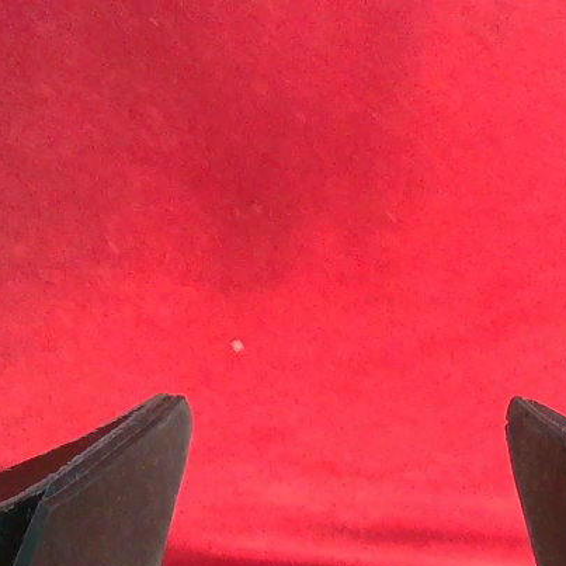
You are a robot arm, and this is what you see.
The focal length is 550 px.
Looking down the gripper's axis, the fingertips are behind the red cloth seen at (444, 209) by 3.9 inches.
The side-to-side move that centers the gripper on the red cloth seen at (444, 209) is 1.5 inches to the right.
